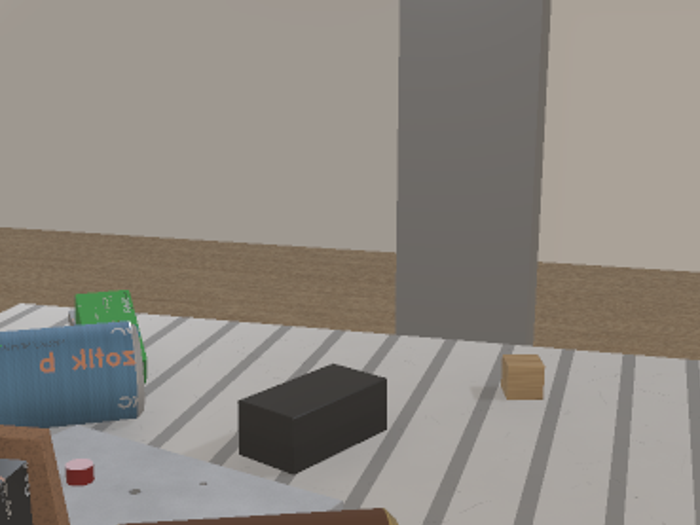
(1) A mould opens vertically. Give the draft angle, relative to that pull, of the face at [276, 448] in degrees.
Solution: 0 degrees
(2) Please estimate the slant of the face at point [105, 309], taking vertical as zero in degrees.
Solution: 63 degrees
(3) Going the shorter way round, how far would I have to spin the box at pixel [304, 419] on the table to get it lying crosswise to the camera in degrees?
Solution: 50 degrees
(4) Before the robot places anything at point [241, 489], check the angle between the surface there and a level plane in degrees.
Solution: 0 degrees
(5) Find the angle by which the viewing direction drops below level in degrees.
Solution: 14 degrees
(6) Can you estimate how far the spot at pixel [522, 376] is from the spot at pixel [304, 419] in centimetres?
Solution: 19 centimeters
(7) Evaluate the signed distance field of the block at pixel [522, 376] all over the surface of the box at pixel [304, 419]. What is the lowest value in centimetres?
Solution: 10 centimeters
